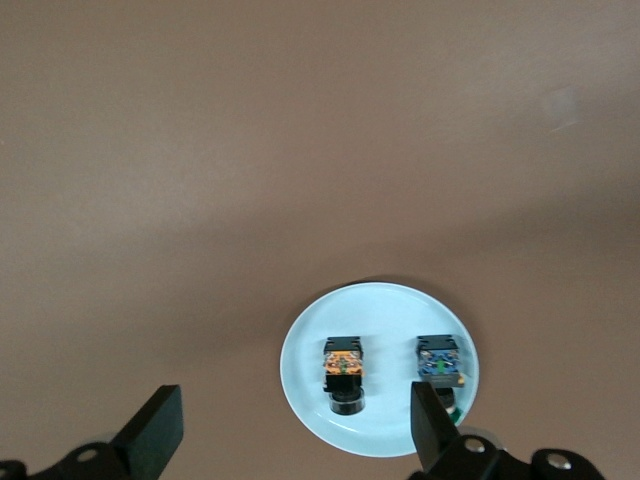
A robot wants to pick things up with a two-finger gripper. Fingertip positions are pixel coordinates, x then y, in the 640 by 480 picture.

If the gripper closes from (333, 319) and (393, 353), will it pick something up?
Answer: No

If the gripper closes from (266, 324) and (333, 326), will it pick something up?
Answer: No

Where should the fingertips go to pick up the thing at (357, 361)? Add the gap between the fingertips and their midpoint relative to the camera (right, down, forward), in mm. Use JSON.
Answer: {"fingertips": [[314, 369], [373, 368]], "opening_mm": 57, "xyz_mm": [20, 120, 373]}

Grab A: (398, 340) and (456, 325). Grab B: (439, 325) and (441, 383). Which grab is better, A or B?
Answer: B

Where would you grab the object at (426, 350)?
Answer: [[408, 351], [462, 347]]

